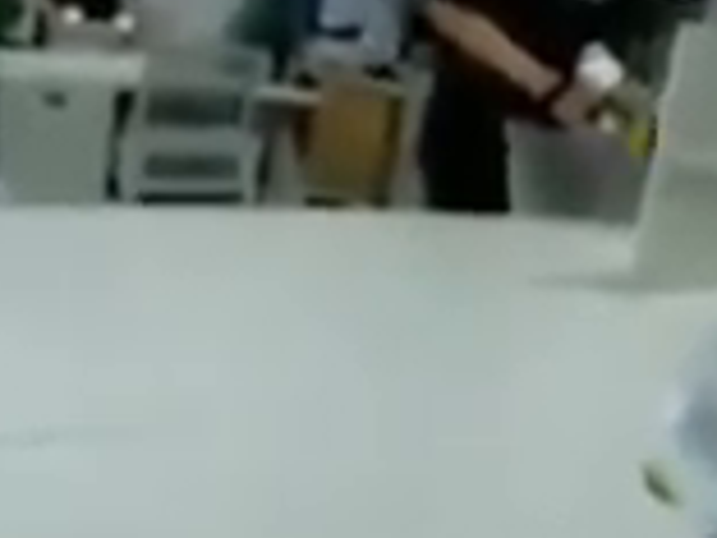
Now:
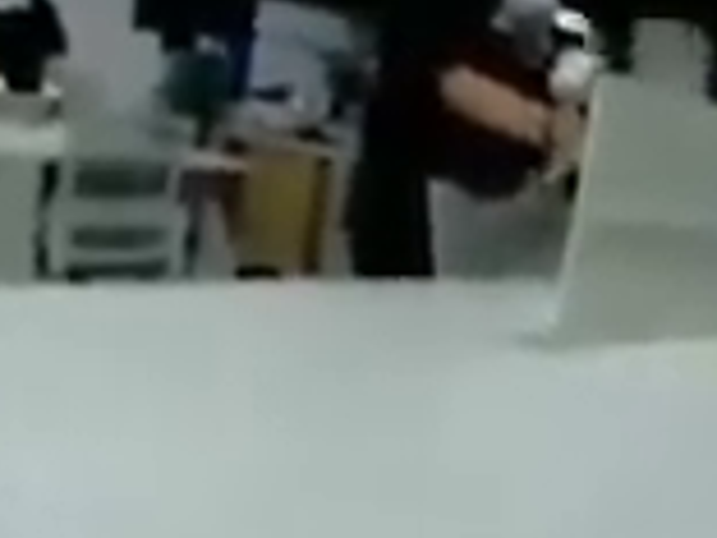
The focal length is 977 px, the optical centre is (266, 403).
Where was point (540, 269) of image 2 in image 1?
[615, 211]
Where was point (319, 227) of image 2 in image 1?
[391, 162]
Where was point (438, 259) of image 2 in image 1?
[514, 198]
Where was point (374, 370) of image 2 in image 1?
[452, 301]
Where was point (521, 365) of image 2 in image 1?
[595, 305]
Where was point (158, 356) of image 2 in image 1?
[241, 278]
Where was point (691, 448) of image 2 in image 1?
out of view
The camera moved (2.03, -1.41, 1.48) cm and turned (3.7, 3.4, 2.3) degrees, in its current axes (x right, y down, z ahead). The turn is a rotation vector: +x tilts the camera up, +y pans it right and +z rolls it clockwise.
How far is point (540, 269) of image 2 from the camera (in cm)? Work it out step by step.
Match in image 1: (615, 211)
Lens distortion: too large to triangulate
Depth ≈ 181.1 cm
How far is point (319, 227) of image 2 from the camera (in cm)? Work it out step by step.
Match in image 1: (391, 162)
Lens distortion: small
Without the rotation = (391, 162) rotated by (-3.7, -3.4, -2.3) degrees = (323, 226)
Shift in x = 323 - 319 = 4 px, too small to triangulate
Depth ≈ 467.9 cm
